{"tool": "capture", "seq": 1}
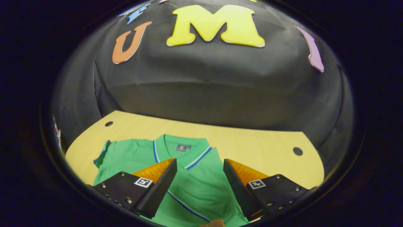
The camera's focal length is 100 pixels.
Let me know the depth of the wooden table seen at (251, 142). 11.4 in from the camera.
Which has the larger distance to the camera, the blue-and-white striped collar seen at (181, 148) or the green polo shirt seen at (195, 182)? Farther: the blue-and-white striped collar
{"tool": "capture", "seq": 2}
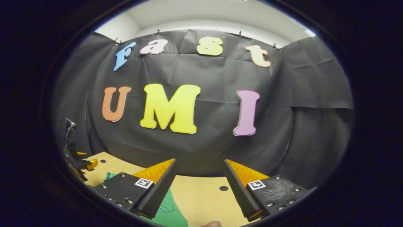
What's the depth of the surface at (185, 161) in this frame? Estimated at 21.1 in.
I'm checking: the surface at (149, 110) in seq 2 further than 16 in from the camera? yes
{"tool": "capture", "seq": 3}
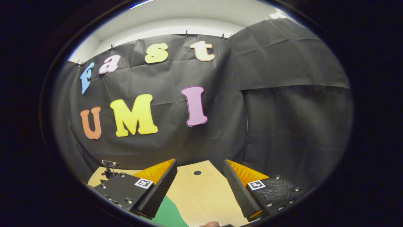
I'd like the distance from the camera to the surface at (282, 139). Somewhere near 20.6 in.
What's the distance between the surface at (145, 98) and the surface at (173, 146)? That's roughly 17.2 in.
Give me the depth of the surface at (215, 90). About 29.6 in.
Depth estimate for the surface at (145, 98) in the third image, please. 24.2 in, roughly.
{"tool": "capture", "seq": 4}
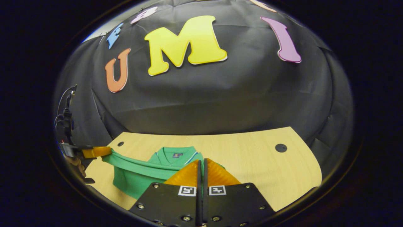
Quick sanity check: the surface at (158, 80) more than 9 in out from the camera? yes
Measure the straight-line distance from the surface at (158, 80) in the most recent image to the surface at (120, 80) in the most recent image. Roughly 11.9 in in a straight line.
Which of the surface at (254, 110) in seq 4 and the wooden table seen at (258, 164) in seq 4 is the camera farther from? It would be the surface at (254, 110) in seq 4.
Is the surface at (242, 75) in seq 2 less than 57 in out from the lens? yes
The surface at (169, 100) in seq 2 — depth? I'd say 21.8 in.
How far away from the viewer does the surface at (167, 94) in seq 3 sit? It's 26.3 in away.
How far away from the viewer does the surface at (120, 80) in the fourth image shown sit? Roughly 16.3 in from the viewpoint.
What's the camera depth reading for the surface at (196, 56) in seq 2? It's 23.4 in away.
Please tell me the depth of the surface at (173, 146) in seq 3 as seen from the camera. The camera is 26.4 in from the surface at (173, 146) in seq 3.
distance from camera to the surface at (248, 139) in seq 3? The surface at (248, 139) in seq 3 sits about 32.6 in away.
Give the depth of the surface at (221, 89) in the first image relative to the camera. About 12.3 in.
